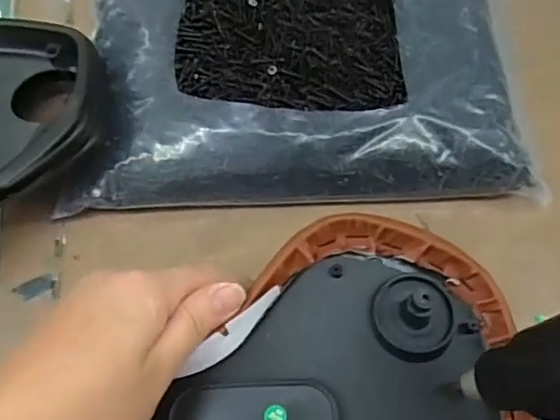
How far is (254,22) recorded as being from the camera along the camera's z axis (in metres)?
0.36

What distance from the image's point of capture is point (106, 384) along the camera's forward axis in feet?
0.71

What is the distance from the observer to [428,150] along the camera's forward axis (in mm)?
326

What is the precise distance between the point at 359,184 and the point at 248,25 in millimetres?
123

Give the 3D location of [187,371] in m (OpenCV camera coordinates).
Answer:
(-0.043, 0.075, 0.261)

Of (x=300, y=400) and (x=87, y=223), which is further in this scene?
(x=87, y=223)

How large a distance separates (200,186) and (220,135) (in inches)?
1.31

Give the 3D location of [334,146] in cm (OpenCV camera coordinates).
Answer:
(3.1, -3.7, 32.6)

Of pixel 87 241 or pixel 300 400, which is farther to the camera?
pixel 87 241

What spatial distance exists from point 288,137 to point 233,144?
0.105 feet

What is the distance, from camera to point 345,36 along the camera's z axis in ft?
1.14

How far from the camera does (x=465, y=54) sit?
346 mm

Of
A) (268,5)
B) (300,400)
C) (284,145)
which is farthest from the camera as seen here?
(268,5)

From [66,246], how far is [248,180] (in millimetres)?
119

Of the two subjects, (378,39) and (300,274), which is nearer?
(300,274)

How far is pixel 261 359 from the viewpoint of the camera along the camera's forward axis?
0.27 metres

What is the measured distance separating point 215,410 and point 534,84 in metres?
0.31

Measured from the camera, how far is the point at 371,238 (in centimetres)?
28.3

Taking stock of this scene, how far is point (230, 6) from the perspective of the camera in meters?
0.36

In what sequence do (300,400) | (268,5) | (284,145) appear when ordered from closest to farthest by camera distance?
(300,400) → (284,145) → (268,5)

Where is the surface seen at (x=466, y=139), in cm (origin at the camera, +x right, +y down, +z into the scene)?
(10.7, -4.0, 32.2)

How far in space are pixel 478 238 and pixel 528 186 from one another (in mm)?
43

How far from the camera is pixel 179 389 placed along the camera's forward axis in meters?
0.27
